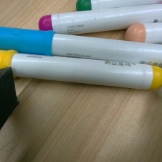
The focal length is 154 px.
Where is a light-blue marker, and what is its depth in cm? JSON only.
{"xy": [88, 47], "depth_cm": 9.3}
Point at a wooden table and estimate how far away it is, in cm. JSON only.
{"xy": [88, 133], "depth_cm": 8.8}
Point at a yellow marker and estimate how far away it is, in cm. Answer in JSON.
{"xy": [70, 68], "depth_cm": 8.7}
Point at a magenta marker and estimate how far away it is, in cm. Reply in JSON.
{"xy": [134, 15], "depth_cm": 10.3}
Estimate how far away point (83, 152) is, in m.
0.08
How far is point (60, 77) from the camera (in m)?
0.09
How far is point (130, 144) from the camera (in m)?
0.09
